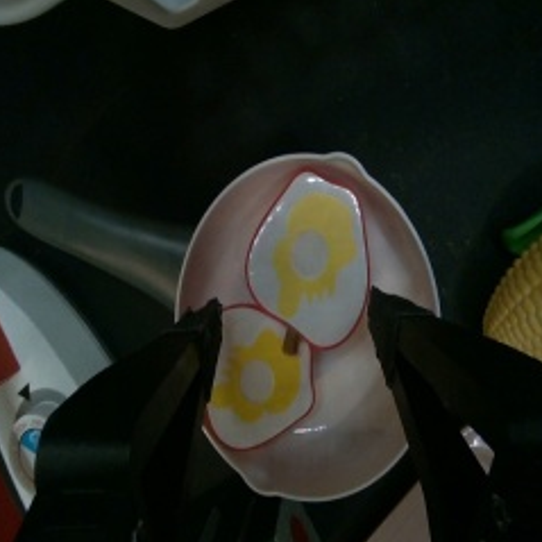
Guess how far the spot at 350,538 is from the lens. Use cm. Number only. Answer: 19
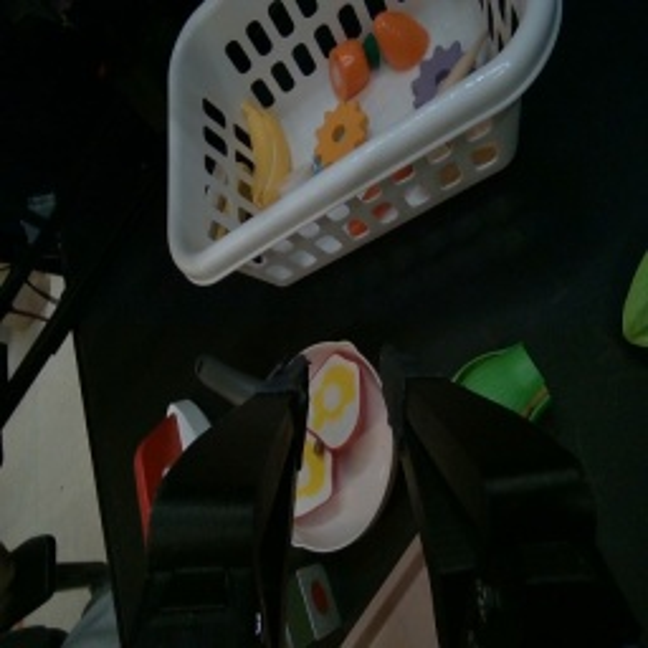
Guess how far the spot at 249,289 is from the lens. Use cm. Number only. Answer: 44
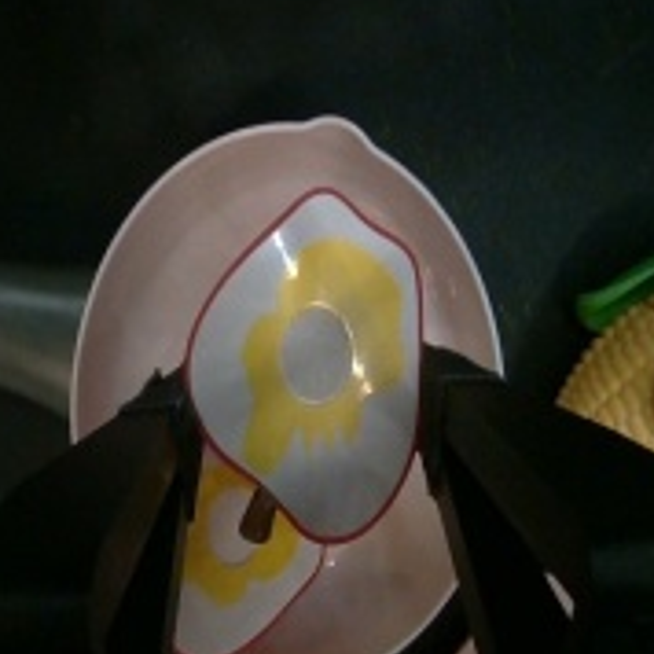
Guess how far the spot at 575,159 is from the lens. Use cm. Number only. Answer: 19
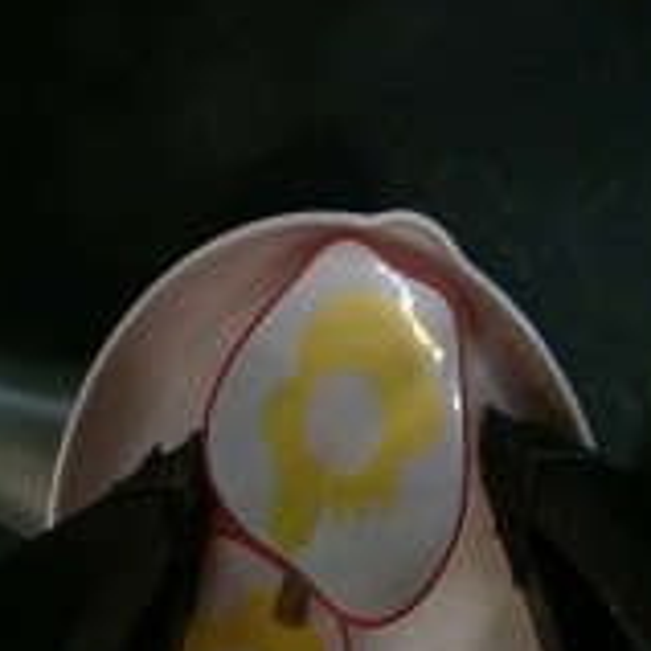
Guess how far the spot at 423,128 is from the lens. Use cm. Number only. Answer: 15
